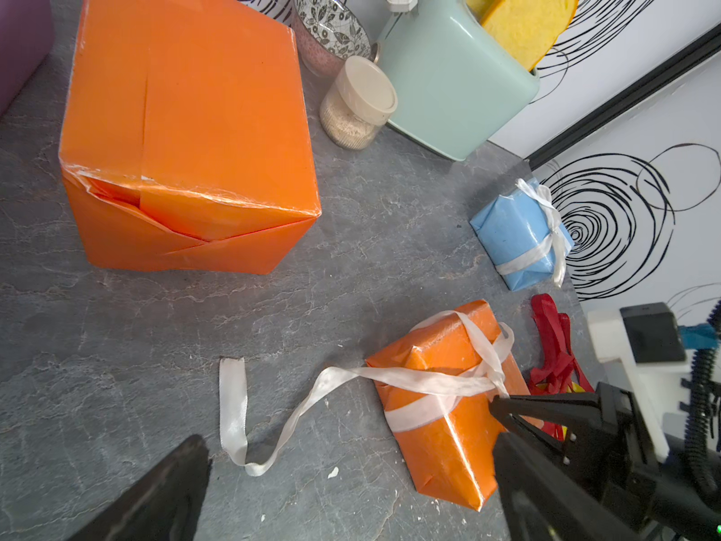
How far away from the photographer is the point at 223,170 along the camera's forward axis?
18.2 cm

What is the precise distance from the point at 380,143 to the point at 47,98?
0.370 metres

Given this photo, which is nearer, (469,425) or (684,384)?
(684,384)

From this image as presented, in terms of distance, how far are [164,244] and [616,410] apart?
348 millimetres

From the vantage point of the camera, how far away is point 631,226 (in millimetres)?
662

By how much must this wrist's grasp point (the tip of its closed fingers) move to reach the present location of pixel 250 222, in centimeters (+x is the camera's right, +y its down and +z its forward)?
(-7.0, -8.1, 10.5)

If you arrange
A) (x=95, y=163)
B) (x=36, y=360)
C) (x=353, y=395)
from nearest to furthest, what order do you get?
(x=95, y=163) → (x=36, y=360) → (x=353, y=395)

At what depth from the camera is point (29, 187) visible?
8.28 inches

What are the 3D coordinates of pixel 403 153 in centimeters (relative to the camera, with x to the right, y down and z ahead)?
(6.8, -17.7, 49.4)

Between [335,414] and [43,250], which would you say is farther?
[335,414]

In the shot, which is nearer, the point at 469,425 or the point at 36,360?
the point at 36,360

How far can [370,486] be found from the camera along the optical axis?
278mm

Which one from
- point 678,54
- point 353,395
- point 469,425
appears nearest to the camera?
point 469,425

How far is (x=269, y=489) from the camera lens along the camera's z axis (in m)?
0.232

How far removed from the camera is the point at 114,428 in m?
0.194

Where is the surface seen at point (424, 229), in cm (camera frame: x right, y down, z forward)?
(9.5, -5.7, 45.6)

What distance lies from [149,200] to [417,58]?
373 millimetres

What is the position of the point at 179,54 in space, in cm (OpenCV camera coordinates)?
(-11.7, -13.0, 19.1)

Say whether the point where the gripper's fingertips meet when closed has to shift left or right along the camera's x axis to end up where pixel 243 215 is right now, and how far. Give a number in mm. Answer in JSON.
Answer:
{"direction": "left", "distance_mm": 71}

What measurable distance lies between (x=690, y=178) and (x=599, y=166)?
155mm

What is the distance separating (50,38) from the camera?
23.6 centimetres

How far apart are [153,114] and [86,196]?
0.057 metres

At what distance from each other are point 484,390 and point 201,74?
0.320 meters

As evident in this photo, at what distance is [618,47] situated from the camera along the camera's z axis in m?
0.582

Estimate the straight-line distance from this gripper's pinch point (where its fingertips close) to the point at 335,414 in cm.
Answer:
20.3

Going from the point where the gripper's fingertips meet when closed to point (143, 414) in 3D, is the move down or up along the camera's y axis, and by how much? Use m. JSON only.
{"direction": "down", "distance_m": 0.042}

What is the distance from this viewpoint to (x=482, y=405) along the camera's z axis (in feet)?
0.923
